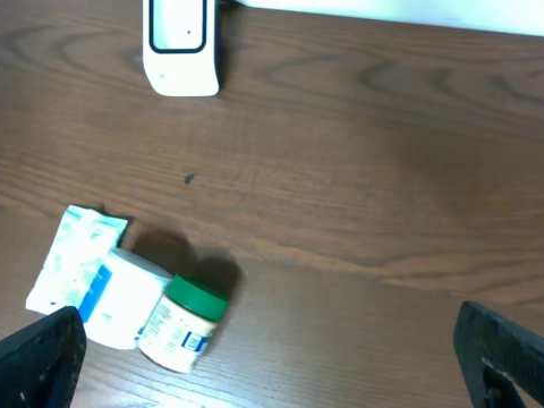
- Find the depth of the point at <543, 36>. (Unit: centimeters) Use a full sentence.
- The z-distance from the camera to the point at <543, 36> is 48.3 cm.
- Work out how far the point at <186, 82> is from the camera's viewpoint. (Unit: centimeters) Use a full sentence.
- The distance from the camera to the point at <186, 82> is 46.6 cm.
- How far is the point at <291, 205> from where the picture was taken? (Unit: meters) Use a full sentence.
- Measured from the camera, the point at <291, 205> is 0.452 m away.
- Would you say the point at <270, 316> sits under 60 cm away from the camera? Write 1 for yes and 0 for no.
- 1
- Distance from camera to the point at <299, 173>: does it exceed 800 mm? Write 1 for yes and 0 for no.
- 0
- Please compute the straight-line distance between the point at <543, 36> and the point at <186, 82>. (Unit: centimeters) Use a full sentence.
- The point at <543, 36> and the point at <186, 82> are 46.8 cm apart.
